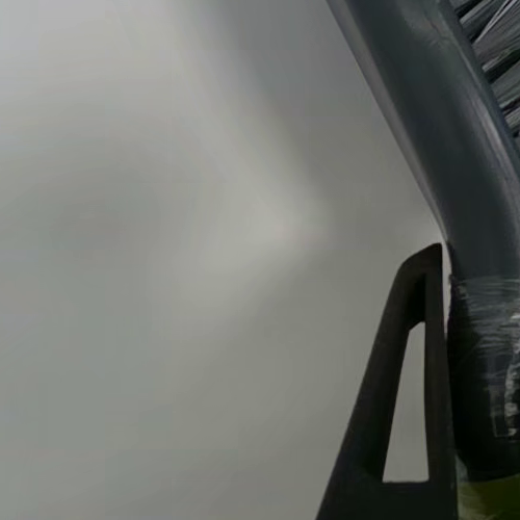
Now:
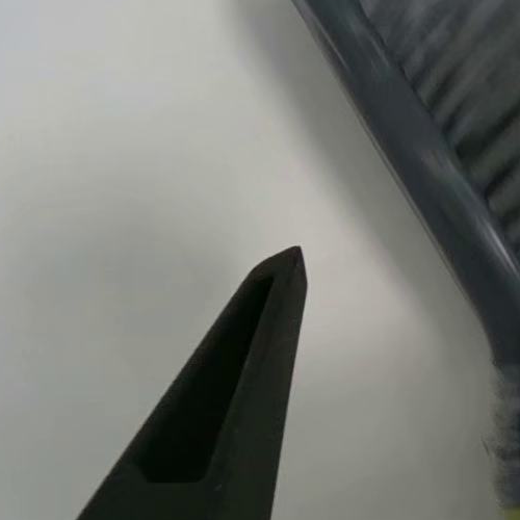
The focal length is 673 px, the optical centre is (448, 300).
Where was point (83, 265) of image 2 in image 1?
[11, 155]
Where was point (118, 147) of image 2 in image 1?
[50, 26]
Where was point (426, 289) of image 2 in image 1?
[387, 191]
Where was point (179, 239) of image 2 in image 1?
[118, 130]
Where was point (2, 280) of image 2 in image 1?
out of view
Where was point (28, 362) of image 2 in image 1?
out of view
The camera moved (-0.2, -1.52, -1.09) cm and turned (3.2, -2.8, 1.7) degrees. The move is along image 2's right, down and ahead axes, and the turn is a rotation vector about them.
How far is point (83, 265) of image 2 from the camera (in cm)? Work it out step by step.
Match in image 1: (11, 155)
Lens distortion: small
Corrected for the turn = (11, 155) rotated by (-3.2, 2.8, -1.7) degrees = (57, 210)
Disparity in y = 210 - 265 = -55 px
Pixels from centre = 210 - 300 = -90 px
Depth = (focal length * move down - pixels from centre * move ahead) / disparity = (673 * (-1.52) - (-90) * (-1.09)) / (-55) = (-1022.96 - 98.1) / (-55) = -1121.06 / (-55) = 20.4 cm
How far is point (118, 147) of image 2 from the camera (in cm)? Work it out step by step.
Match in image 1: (50, 26)
Lens distortion: small
Corrected for the turn = (50, 26) rotated by (-3.2, 2.8, -1.7) degrees = (94, 86)
Disparity in y = 86 - 147 = -61 px
Pixels from centre = 86 - 300 = -214 px
Depth = (focal length * move down - pixels from centre * move ahead) / disparity = (673 * (-1.52) - (-214) * (-1.09)) / (-61) = (-1022.96 - 233.26) / (-61) = -1256.22 / (-61) = 20.6 cm
